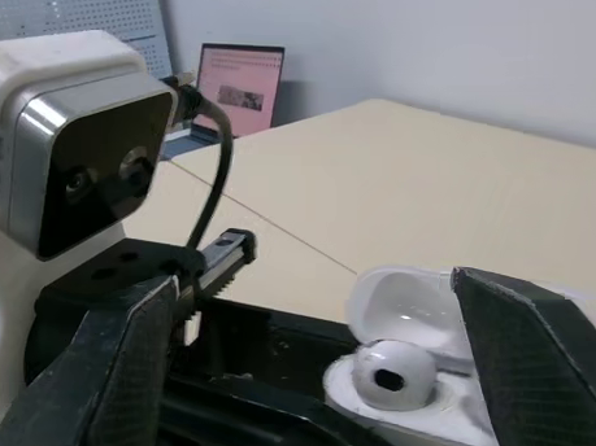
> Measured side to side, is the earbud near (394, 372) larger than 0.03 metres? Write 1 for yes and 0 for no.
0
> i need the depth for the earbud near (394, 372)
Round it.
about 0.10 metres
